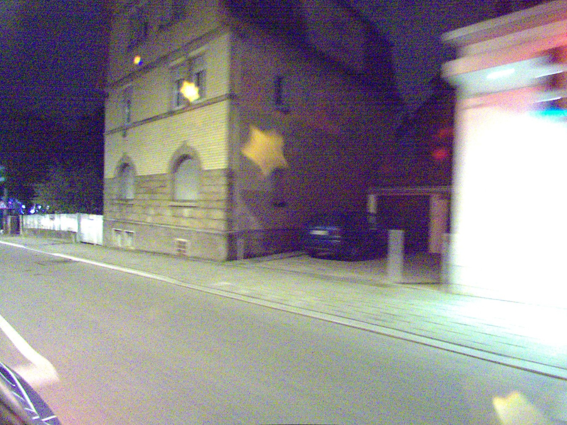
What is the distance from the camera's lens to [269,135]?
11.2 meters

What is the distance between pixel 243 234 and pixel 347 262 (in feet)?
10.8

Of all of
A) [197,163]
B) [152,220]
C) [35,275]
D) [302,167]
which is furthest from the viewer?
[152,220]

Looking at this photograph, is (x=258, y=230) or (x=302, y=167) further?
(x=302, y=167)

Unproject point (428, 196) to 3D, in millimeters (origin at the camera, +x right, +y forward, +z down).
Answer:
(5127, 12205, -539)

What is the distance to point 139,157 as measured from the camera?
1402cm

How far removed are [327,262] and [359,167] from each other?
6.90 meters

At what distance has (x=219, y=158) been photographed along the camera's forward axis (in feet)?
34.0

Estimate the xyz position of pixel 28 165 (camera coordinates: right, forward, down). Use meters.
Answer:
(-23.11, 33.37, -4.20)

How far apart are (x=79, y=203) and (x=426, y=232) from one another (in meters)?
19.2

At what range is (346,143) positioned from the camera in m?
14.2

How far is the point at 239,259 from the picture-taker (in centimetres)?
1013

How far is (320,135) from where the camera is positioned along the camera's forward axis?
13042 mm

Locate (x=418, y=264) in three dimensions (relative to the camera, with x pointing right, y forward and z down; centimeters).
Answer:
(336, 863, 126)

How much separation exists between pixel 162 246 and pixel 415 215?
9080 mm

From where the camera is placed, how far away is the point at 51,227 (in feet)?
73.2

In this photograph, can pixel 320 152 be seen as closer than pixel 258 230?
No

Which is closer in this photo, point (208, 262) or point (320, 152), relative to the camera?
point (208, 262)

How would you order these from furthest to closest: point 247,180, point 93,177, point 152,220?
1. point 93,177
2. point 152,220
3. point 247,180

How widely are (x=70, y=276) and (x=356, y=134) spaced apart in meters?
11.2

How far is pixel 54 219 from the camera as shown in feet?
72.0

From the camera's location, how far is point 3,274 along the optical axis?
348 inches

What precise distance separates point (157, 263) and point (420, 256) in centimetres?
759
